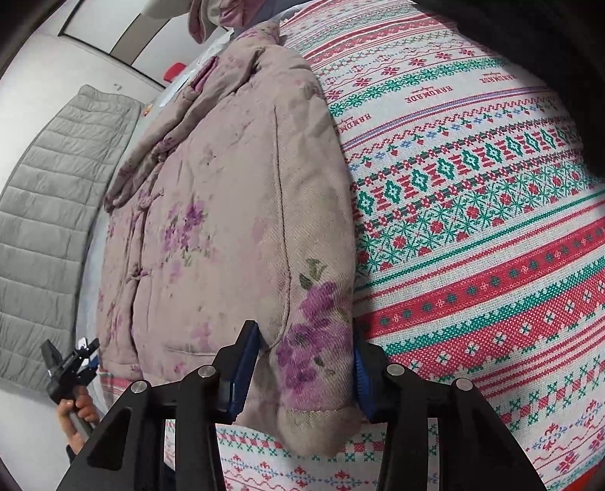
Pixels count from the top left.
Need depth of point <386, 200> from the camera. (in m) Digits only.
0.134

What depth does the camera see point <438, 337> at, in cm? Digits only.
9.5

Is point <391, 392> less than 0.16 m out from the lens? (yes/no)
yes

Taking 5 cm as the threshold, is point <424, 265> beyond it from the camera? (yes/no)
yes

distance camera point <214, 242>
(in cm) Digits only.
17.1

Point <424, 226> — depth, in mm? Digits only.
116

